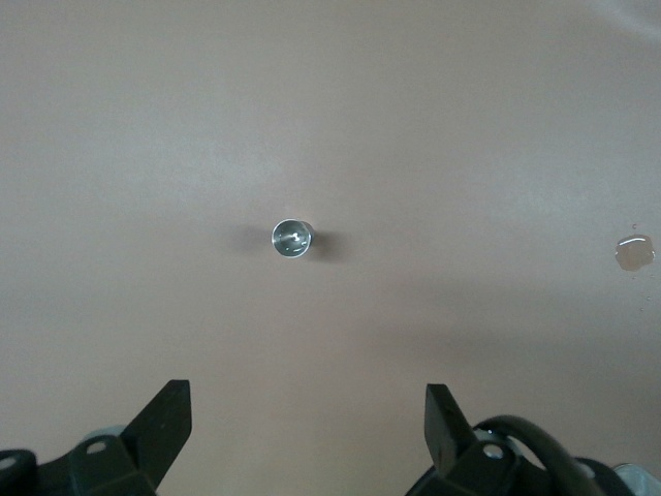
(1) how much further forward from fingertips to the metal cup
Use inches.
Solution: Looks like 15.8 inches.
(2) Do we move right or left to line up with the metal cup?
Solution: Hmm, left.
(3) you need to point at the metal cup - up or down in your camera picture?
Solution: That's a move up.
